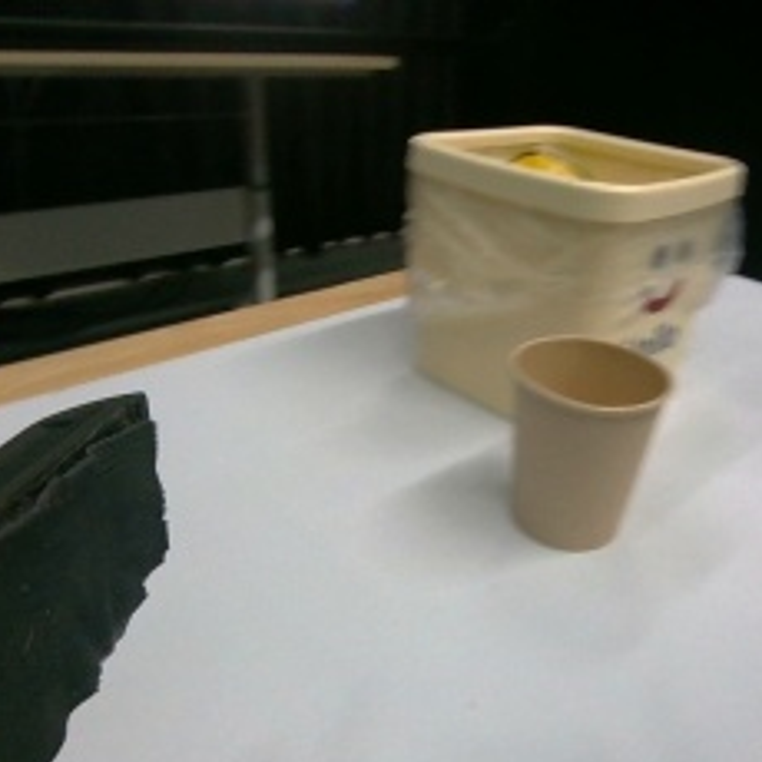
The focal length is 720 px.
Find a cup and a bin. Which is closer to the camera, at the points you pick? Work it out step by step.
Cup: at (584, 438), depth: about 29.8 cm
Bin: at (571, 250), depth: about 36.7 cm
Depths: 29.8 < 36.7
Closer: cup
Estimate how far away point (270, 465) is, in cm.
38.0
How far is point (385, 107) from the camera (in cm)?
258.3
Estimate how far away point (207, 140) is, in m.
2.051
